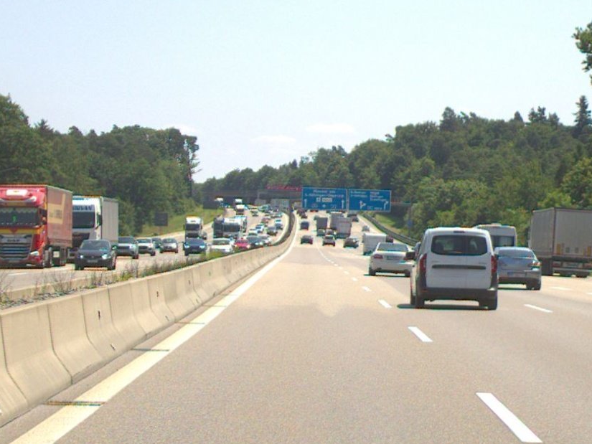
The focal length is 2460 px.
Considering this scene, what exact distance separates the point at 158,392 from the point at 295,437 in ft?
16.0

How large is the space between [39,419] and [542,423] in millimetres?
4156

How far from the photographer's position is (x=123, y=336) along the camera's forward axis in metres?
29.3

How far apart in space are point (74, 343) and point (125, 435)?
5.69 meters

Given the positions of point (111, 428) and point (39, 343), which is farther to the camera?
point (39, 343)

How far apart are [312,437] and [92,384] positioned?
569 cm

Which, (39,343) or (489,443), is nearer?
(489,443)

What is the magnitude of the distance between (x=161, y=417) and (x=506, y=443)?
3369 millimetres

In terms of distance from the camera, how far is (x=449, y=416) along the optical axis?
20976 millimetres

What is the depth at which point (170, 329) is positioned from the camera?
35.6 meters

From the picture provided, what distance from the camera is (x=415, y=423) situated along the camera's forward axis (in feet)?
65.5

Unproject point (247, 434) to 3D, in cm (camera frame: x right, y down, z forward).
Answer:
(-38, 161, 1883)

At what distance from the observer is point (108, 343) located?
89.1 ft

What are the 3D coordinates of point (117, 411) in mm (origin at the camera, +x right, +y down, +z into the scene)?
(-1524, 1608, 21034)

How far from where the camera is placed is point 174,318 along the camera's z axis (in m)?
37.2

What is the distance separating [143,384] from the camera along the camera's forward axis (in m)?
24.6

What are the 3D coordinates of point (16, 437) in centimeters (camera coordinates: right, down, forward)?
(-208, 159, 1835)

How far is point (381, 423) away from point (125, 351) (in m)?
8.81

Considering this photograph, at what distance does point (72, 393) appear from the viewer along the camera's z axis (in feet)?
73.3

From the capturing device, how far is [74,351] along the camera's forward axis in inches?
948
